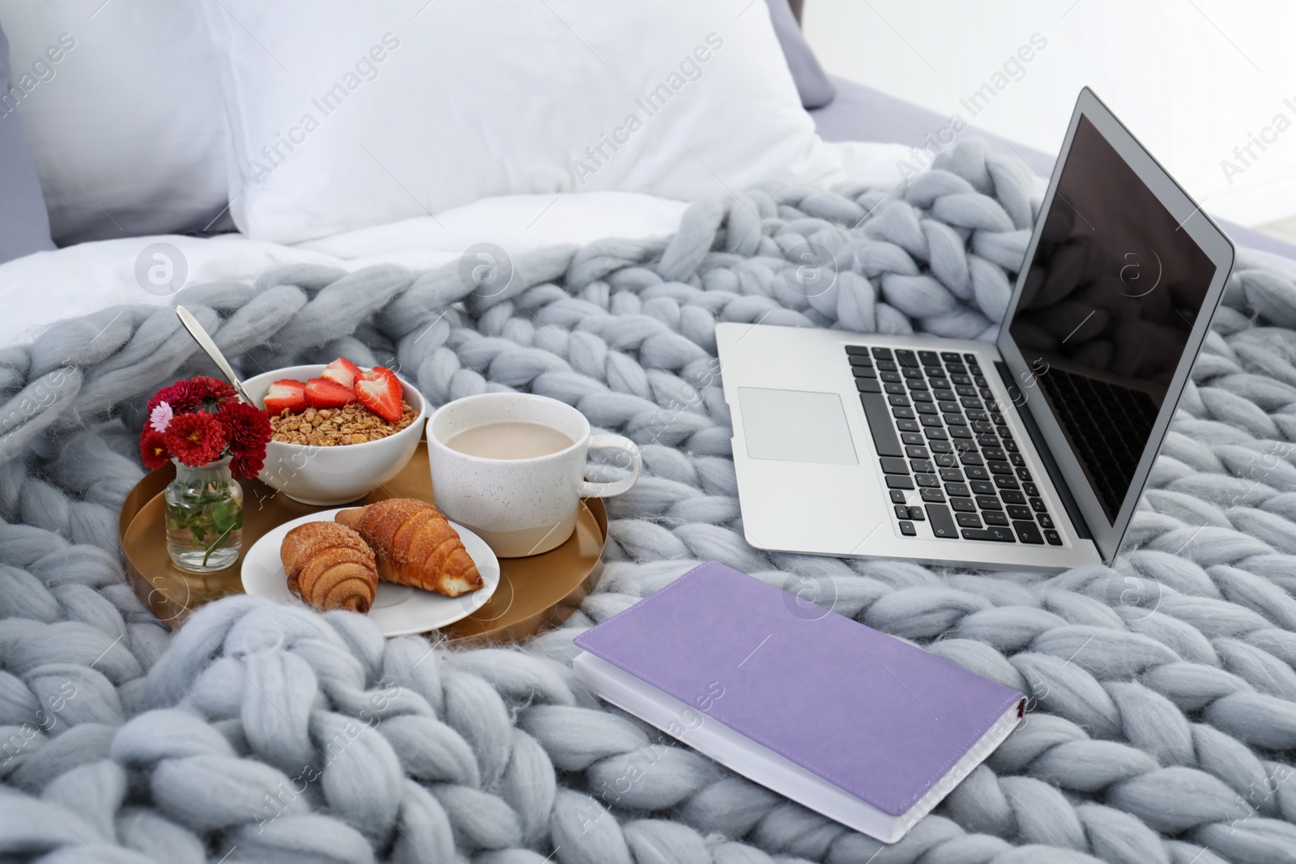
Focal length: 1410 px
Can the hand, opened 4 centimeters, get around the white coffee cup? no
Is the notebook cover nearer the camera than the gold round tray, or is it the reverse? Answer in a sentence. For the notebook cover versus the gold round tray, closer to the camera is the notebook cover.
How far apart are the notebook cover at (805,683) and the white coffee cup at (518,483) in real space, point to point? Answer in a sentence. The vector from the notebook cover at (805,683) to the white coffee cup at (518,483) has a length of 20.1 centimeters.
